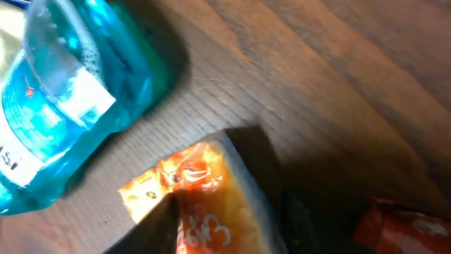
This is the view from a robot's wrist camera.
**Assuming x increases rightward, does the bottle at pixel (87,78) have a smaller x-coordinate than the image's centre pixel?
1: yes 2: no**
1

**If a printer prints this photo starting from its top edge, which of the snack packet at pixel (226,225) or the bottle at pixel (87,78) gets printed first?
1: the bottle 2: the snack packet**
1

**If a rail moved the gripper sideways until it reached the bottle at pixel (87,78), would it carry the gripper left or right in the camera image?
1: left 2: right**
1

